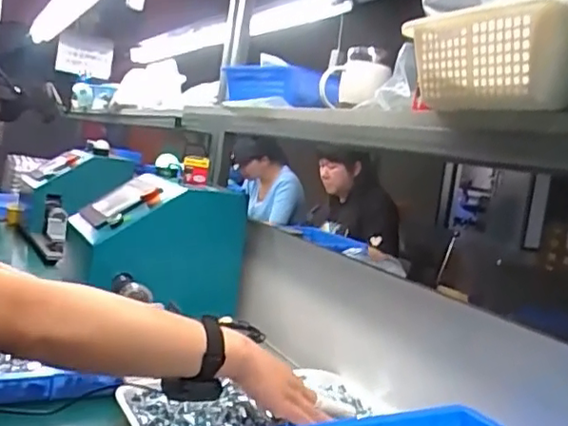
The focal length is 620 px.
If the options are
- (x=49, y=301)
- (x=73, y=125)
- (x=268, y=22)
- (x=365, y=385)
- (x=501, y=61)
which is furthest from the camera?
(x=73, y=125)

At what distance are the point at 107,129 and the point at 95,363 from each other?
1.844m

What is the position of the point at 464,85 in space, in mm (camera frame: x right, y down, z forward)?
(182, -129, 620)

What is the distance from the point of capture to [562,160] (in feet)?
1.824

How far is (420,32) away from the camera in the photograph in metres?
0.649

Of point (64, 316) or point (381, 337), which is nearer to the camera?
point (64, 316)

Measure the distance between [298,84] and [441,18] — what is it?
0.711 meters

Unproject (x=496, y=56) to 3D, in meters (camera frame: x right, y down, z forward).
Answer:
(0.197, -0.145, 0.570)

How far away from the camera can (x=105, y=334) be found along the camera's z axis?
26.13 inches

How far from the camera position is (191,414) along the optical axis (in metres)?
0.767

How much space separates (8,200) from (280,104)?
158.3 cm

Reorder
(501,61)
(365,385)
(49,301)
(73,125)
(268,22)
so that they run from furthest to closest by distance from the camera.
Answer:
(73,125) → (268,22) → (365,385) → (49,301) → (501,61)

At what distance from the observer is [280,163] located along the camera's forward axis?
9.411 ft

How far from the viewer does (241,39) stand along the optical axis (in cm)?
193.9

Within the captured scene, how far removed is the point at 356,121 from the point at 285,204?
79.03 inches

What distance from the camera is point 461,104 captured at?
62.8 cm

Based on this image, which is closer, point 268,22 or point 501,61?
point 501,61

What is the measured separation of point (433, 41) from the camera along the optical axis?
2.066 ft

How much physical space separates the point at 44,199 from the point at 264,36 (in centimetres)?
88.9

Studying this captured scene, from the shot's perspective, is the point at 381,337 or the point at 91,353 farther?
the point at 381,337

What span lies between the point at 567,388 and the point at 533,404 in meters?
0.052

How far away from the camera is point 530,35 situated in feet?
1.730

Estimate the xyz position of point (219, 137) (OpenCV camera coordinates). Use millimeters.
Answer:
(-168, -197, 1621)
